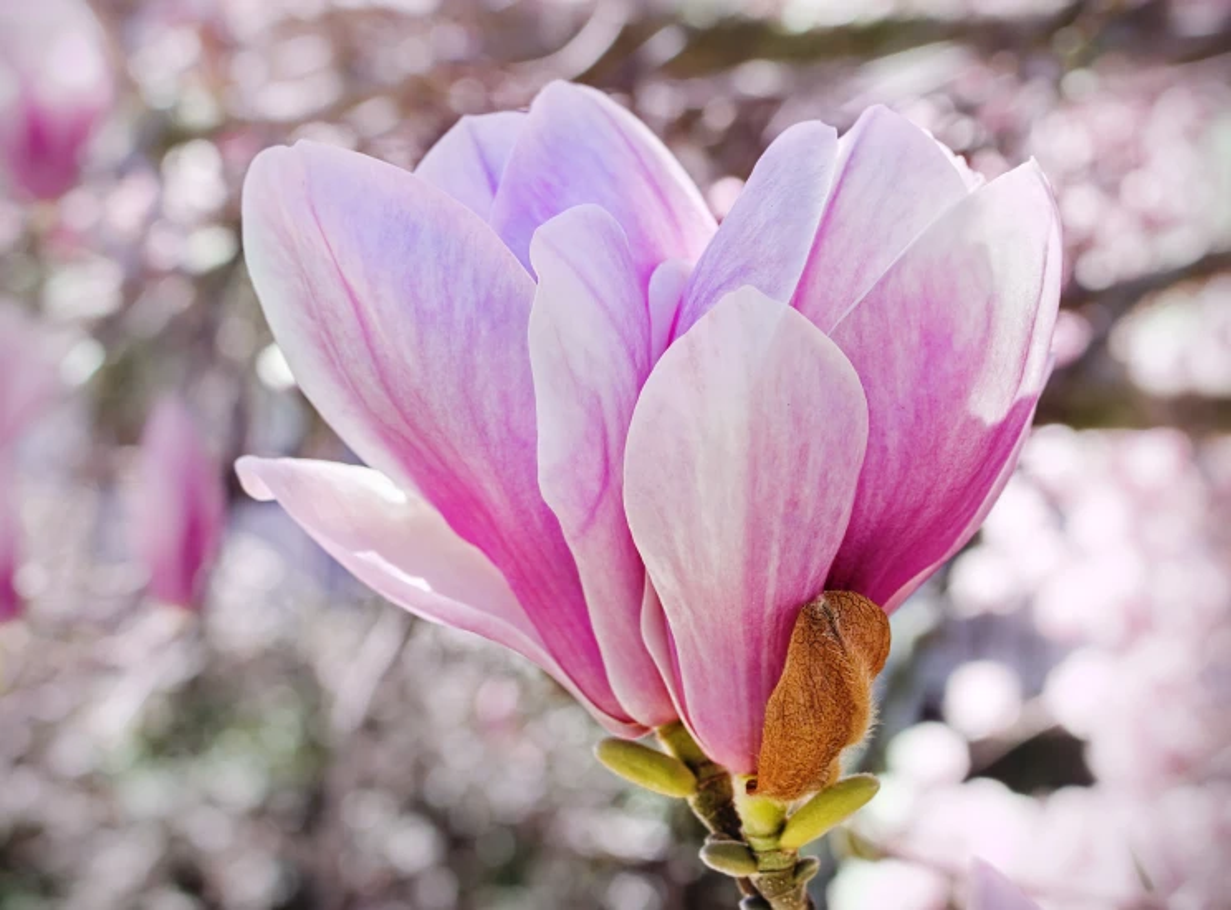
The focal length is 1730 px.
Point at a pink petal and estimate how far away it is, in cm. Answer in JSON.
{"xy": [417, 361], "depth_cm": 21.0}
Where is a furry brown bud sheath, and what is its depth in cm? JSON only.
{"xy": [821, 695], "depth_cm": 20.7}
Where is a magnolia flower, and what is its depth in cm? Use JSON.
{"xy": [649, 387], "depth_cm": 19.3}
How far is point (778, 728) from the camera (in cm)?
21.0
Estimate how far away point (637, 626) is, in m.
0.22
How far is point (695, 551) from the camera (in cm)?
20.1
